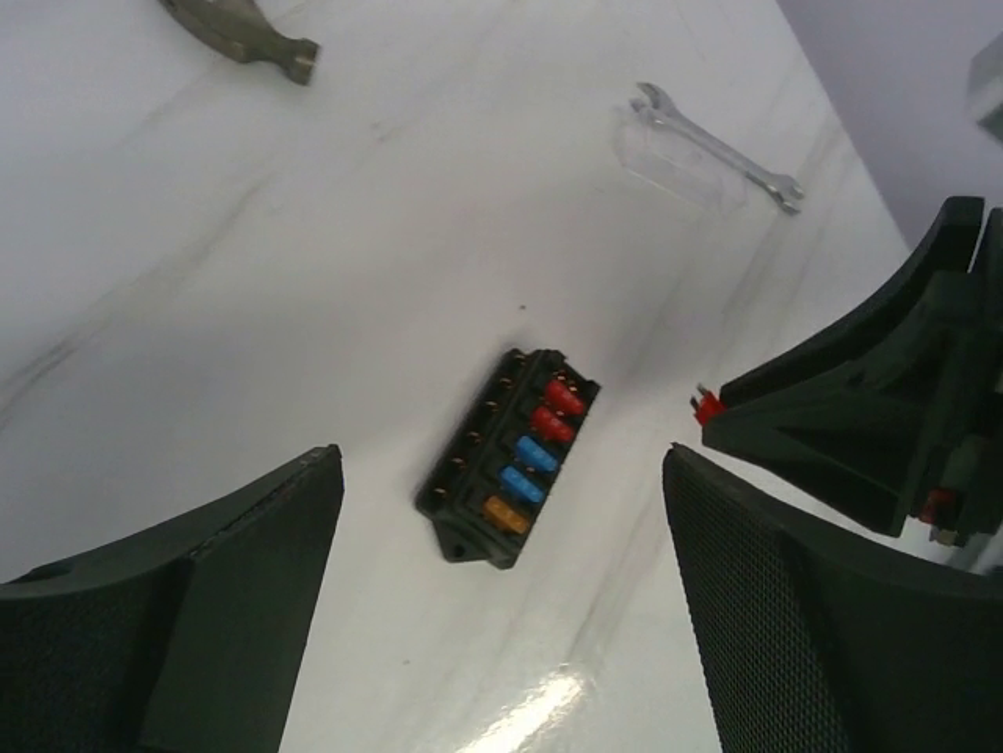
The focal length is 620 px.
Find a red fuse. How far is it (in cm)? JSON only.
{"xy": [549, 424], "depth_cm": 26.4}
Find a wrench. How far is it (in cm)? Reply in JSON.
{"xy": [785, 189], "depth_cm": 48.0}
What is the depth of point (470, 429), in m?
0.28
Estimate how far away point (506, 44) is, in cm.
37.4
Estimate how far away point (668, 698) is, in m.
0.30
